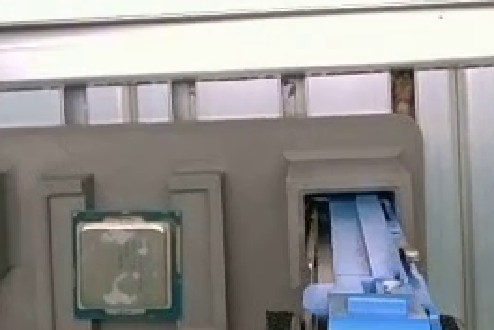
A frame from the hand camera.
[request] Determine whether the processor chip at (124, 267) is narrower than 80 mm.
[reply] yes
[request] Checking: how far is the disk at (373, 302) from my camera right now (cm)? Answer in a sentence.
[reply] From where the picture was taken, the disk at (373, 302) is about 14.0 cm away.
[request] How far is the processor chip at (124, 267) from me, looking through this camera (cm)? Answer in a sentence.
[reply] Seen from the camera, the processor chip at (124, 267) lies at a depth of 25.1 cm.
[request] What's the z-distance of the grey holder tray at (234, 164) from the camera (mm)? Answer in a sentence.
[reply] The camera is separated from the grey holder tray at (234, 164) by 263 mm.
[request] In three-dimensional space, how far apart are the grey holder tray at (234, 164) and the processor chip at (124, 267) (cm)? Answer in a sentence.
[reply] Between the grey holder tray at (234, 164) and the processor chip at (124, 267), the distance is 5.1 cm.
